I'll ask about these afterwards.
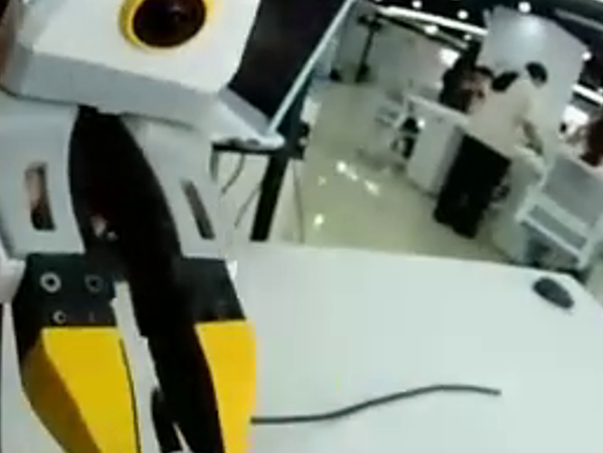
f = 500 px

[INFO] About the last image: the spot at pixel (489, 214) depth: 3611 mm.
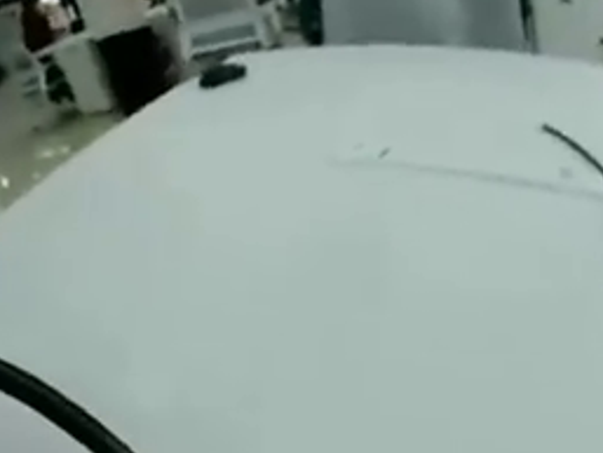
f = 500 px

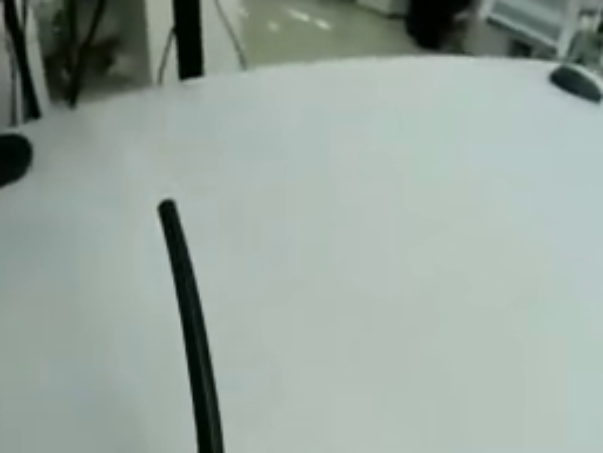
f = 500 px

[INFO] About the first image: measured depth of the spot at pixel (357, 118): 5216 mm.
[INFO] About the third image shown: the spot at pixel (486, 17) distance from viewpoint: 2529 mm.
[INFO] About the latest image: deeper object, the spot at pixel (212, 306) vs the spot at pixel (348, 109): The spot at pixel (348, 109).
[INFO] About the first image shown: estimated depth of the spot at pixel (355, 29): 5763 mm.
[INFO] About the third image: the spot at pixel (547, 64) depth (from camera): 815 mm.
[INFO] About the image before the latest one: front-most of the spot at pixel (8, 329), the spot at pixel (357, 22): The spot at pixel (8, 329).
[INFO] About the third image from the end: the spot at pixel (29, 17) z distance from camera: 118 mm.
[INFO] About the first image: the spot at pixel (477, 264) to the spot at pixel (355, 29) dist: 5452 mm.
